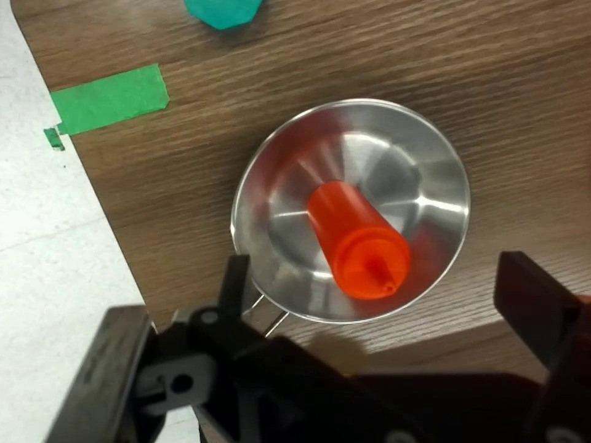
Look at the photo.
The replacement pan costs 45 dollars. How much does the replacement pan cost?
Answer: 45 dollars
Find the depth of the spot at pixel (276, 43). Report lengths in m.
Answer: 0.243
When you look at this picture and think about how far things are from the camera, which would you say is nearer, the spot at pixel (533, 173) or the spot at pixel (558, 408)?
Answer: spot at pixel (558, 408)
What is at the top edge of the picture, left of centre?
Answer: It is a teal object with angled edges, only partly in view.
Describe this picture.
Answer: A view from above shows a red squeeze bottle lying in a shiny metal pan on a wooden surface, with dark gripper parts at the bottom and right edges.
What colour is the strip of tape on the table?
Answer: Green
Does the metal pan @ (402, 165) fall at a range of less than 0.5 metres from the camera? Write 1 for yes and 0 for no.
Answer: 1
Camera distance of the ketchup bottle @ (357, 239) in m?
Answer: 0.181
